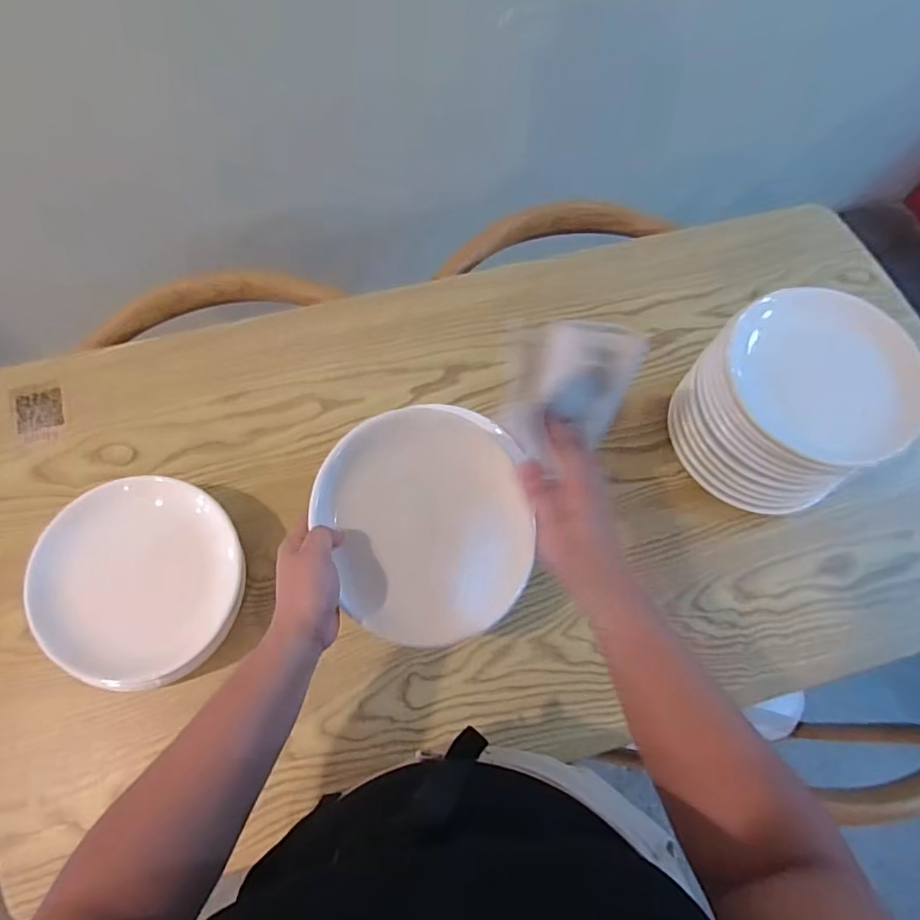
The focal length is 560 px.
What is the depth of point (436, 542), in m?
0.466
